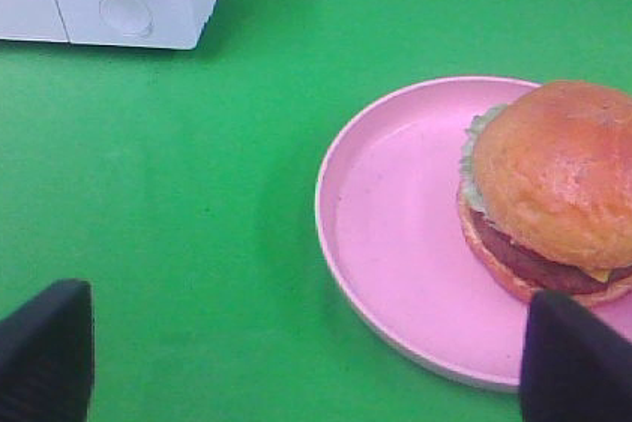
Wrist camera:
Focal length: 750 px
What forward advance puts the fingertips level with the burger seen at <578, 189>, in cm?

Looks like 20.8 centimeters.

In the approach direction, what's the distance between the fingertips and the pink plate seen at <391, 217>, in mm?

Around 296 millimeters forward.

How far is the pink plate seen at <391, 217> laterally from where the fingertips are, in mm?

My estimate is 51 millimeters right.

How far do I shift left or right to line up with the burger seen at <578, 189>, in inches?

From here, 4.9 inches right.

